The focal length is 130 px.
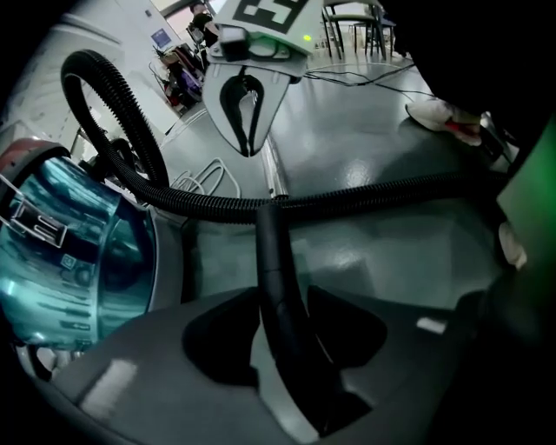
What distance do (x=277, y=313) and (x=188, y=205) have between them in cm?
18.0

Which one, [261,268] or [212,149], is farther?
[212,149]

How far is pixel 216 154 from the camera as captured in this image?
0.393 meters

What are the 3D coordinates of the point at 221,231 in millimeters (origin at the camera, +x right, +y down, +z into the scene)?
(-120, 18, 249)

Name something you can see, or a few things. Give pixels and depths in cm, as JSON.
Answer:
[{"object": "black tube", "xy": [268, 253], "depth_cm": 10.7}]

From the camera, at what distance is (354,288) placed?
5.70 inches

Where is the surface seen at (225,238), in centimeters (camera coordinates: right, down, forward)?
(-10.6, 3.0, 23.9)

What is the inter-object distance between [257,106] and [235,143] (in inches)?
1.98

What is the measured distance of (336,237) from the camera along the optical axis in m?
0.178

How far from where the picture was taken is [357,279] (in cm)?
14.8

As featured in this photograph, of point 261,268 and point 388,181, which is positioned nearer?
point 261,268

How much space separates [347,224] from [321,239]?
0.044m

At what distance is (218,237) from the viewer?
0.245 m

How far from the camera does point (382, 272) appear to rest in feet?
0.459

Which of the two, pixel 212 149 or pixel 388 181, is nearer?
pixel 388 181

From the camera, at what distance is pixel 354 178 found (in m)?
0.203

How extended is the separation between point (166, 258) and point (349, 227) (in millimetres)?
279

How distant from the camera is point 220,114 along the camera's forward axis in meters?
0.114
